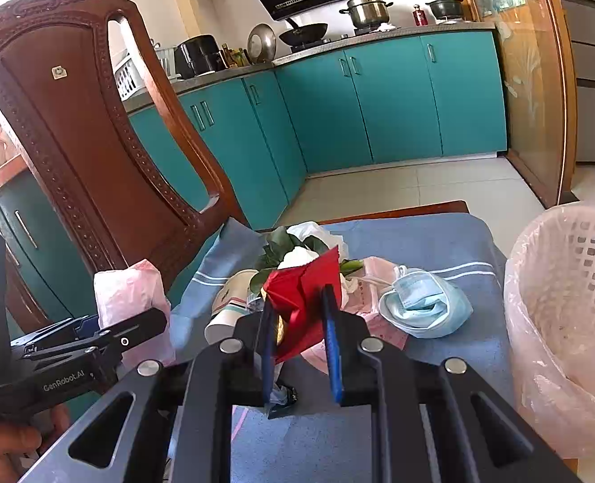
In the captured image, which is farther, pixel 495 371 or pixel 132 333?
pixel 495 371

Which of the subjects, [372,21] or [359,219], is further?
[372,21]

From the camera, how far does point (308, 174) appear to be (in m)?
1.70

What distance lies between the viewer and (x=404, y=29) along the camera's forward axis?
0.98 m

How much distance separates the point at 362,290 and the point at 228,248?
0.29 m

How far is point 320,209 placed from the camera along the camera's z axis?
54.27 inches

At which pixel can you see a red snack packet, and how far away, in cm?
(301, 300), 10.8 cm

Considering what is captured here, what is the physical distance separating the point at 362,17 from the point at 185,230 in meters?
1.57

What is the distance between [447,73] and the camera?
1059mm

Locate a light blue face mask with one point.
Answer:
(422, 302)

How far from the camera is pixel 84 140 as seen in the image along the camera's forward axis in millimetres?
263

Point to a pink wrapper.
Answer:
[373, 318]

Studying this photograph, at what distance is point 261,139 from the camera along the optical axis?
4.004ft

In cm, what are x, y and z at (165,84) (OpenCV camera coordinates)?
(-23.1, -26.6, 37.9)

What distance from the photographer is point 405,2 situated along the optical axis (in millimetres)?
1169

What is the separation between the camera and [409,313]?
21.6cm

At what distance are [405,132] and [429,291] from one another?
4.561 ft

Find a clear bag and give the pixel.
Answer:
[588, 322]

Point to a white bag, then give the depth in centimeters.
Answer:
(323, 234), 28.0 centimeters

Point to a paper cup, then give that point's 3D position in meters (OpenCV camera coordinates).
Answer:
(227, 304), at (-0.076, 0.070, 0.291)

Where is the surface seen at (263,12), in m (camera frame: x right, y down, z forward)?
(-0.256, -1.619, 1.448)

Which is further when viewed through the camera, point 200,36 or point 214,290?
point 200,36

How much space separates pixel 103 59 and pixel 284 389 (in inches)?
19.74
